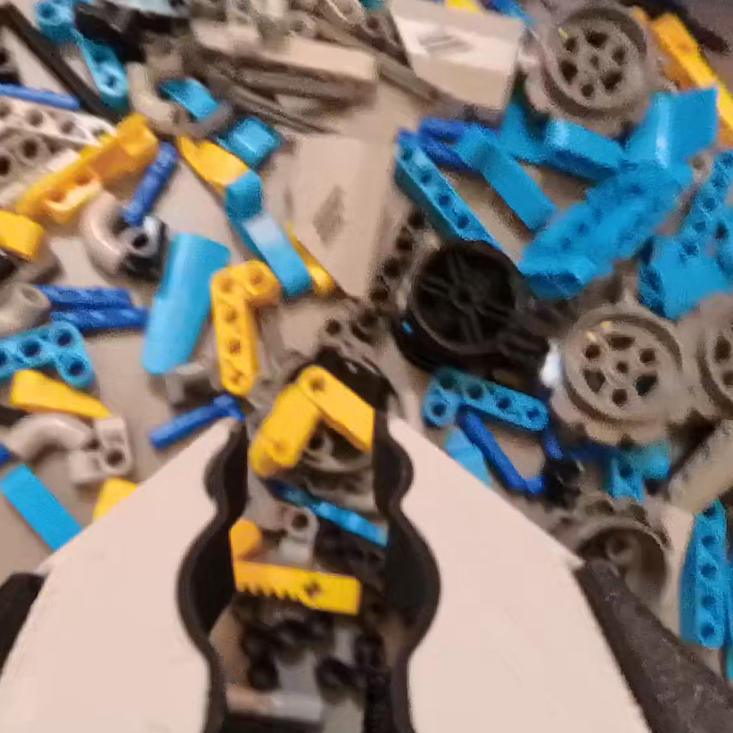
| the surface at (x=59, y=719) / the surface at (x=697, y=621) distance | 16.8 cm. |
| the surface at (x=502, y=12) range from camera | 23.4 cm. |
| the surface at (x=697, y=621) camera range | 18.3 cm. |
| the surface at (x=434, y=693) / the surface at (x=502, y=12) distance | 21.2 cm. |
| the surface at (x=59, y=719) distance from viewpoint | 6.6 cm. |
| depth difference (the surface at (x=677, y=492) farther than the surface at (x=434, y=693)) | 12.1 cm. |
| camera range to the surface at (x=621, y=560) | 17.5 cm. |
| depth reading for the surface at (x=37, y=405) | 16.9 cm. |
